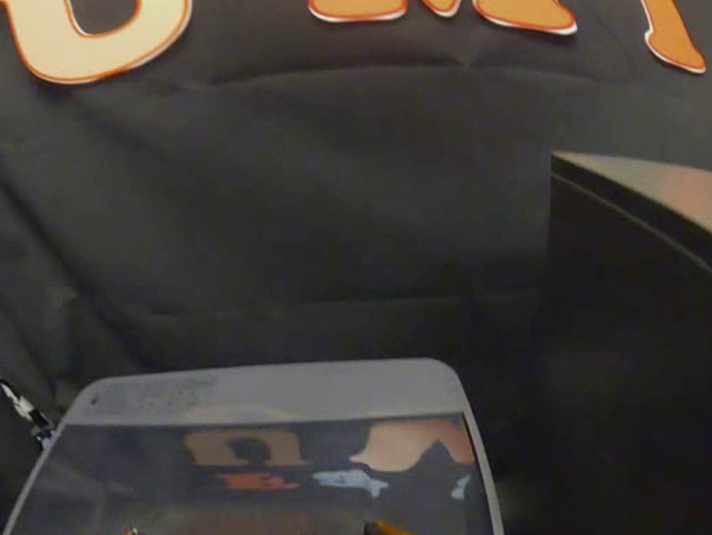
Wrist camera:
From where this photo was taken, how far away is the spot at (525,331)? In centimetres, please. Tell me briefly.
The z-distance from the camera to the spot at (525,331) is 75 centimetres.

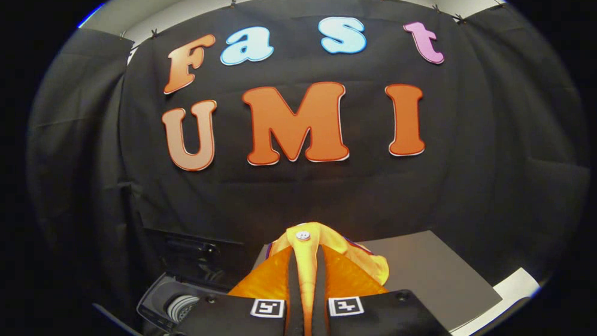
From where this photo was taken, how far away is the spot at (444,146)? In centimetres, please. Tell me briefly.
The z-distance from the camera to the spot at (444,146) is 62 centimetres.

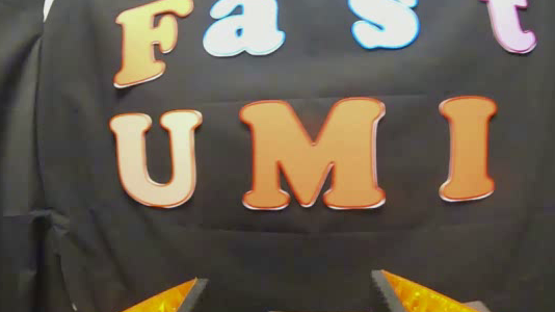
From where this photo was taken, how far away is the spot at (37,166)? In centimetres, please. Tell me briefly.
The z-distance from the camera to the spot at (37,166) is 93 centimetres.

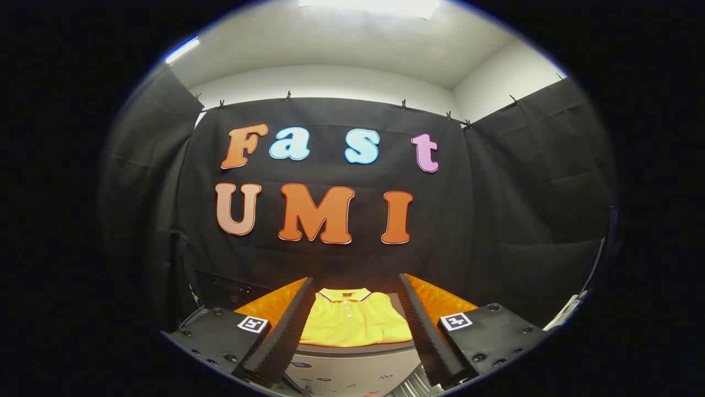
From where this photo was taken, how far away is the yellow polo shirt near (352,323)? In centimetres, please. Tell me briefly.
The z-distance from the camera to the yellow polo shirt near (352,323) is 35 centimetres.

